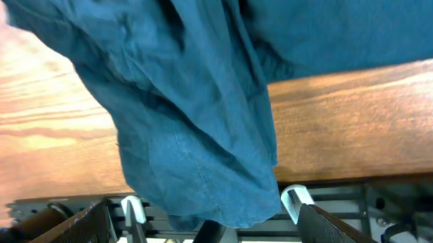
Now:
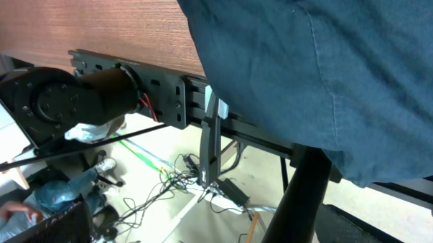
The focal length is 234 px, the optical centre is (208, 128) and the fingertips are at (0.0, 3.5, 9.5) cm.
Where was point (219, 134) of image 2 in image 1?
[144, 237]
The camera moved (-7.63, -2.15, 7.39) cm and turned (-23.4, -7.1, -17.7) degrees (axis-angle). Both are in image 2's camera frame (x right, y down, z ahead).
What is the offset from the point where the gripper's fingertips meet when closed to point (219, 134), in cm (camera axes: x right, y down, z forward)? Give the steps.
Match in image 1: (144, 237)
Lens distortion: small
With the camera's turn undone = (144, 237) rotated by (23.4, 7.1, 17.7) degrees = (165, 117)
Disparity in x = 165 - 219 = -54 px
Pixels from centre = 165 - 208 = -43 px
Depth = (focal length * move right - pixels from centre * move ahead) / disparity = (234 * (-7.63) - (-43) * 7.39) / (-54) = (-1785.42 - (-317.77)) / (-54) = -1467.65 / (-54) = 27.2 cm
Right of the camera = (x - centre x) * depth / focal length = (219 - 208) * 27.2 / 234 = 1.3 cm
Down from the camera = (y - centre y) * depth / focal length = (134 - 128) * 27.2 / 234 = 0.7 cm
Offset = (right, down, depth) - fingertips = (1.3, 0.7, 27.2) - (0.0, 3.5, 9.5) = (1.3, -2.8, 17.7) cm
Between the fingers? no
